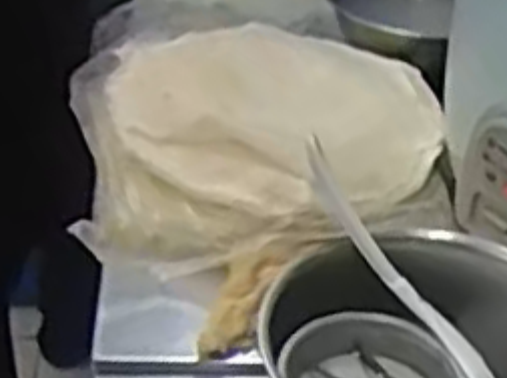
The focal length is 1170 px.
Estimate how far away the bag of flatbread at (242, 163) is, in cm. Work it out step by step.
Edges: (73, 227), (440, 151)
Actual span ≈ 30.6 cm
Span in pixels = sqrt((440 - 73)^2 + (227 - 151)^2) = 375 px
Depth = focal length * actual span / span in pixels = 1170 * 30.6 / 375 = 95.5 cm
